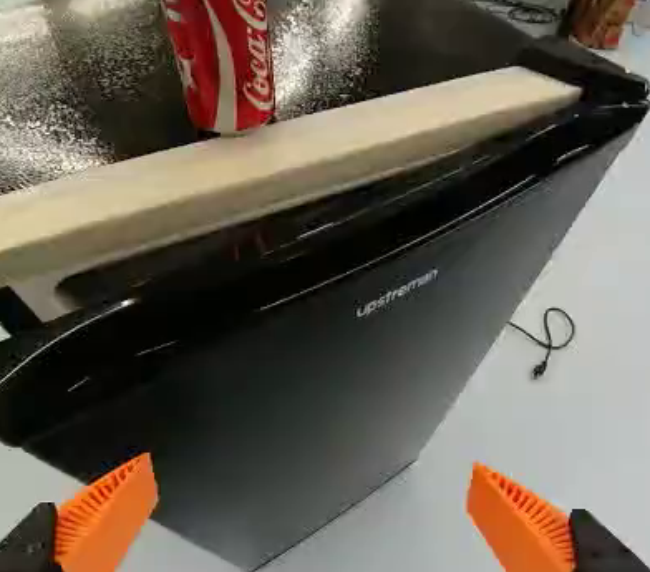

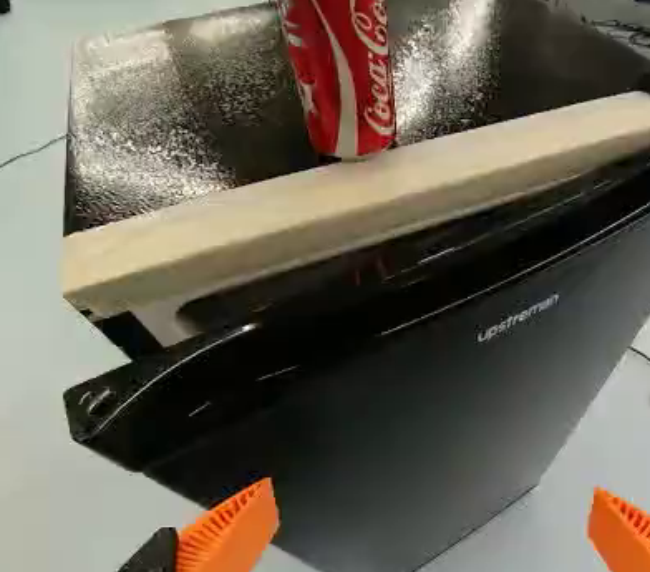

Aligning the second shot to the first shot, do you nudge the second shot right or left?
left

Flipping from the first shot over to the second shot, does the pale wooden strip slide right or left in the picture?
right

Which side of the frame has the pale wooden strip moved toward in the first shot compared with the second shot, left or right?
left

